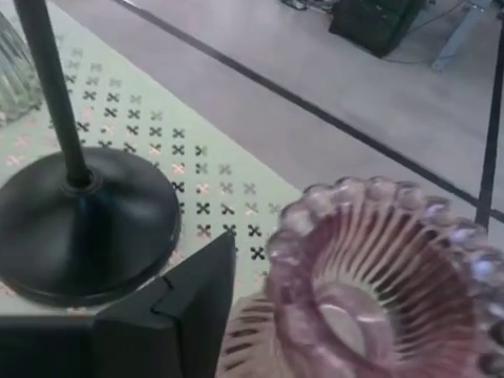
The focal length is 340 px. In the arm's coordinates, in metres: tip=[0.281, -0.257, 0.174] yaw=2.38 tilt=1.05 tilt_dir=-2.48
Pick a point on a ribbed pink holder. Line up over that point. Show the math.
Ribbed pink holder: pixel (384, 284)
Where the gripper would land: (273, 291)
Error right in the image ≈ 0.012 m
Error up in the image ≈ -0.019 m, ignoring height (the point only appears above the landing spot because of the viewpoint)
Image right, in the arm's axes = (cos(yaw), sin(yaw)) = (cos(2.38), sin(2.38)) = (-0.724, 0.690)
Image up, in the arm's axes = (-sin(yaw), cos(yaw)) = (-0.690, -0.724)
Move = error right × image right + error up × image up = 0.012 × (-0.724, 0.690) + (-0.019) × (-0.690, -0.724) = (0.004, 0.022) m
Goal = tip + move = (0.281, -0.257) + (0.004, 0.022) = (0.285, -0.235) m
Distance to move = √(0.004² + 0.022²) = 0.022 m
Lined up before moving (within 0.02 m)? 0.022 ≥ 0.02, so no
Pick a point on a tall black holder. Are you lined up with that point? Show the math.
Tall black holder: pixel (80, 227)
Where the gripper would land: (273, 291)
Error right in the image ≈ -0.073 m
Error up in the image ≈ 0.010 m
Image right, in the arm's axes = (cos(yaw), sin(yaw)) = (cos(2.38), sin(2.38)) = (-0.724, 0.690)
Image up, in the arm's axes = (-sin(yaw), cos(yaw)) = (-0.690, -0.724)
Move = error right × image right + error up × image up = -0.073 × (-0.724, 0.690) + 0.010 × (-0.690, -0.724) = (0.046, -0.058) m
Goal = tip + move = (0.281, -0.257) + (0.046, -0.058) = (0.327, -0.315) m
Distance to move = √(0.046² + (-0.058)²) = 0.074 m
Lined up (within 0.02 m)? 0.074 ≥ 0.02, so no
